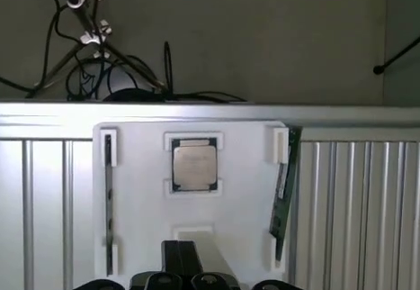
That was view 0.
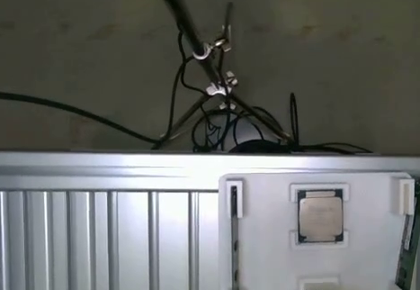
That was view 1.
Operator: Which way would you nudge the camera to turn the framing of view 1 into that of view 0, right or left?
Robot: right
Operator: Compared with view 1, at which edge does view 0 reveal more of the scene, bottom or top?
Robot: bottom
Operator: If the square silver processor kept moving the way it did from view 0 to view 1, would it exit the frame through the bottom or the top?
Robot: the bottom
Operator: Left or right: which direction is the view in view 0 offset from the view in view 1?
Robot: right
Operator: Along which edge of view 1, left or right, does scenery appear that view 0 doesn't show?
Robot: left
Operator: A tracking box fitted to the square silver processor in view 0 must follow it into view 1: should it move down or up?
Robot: down
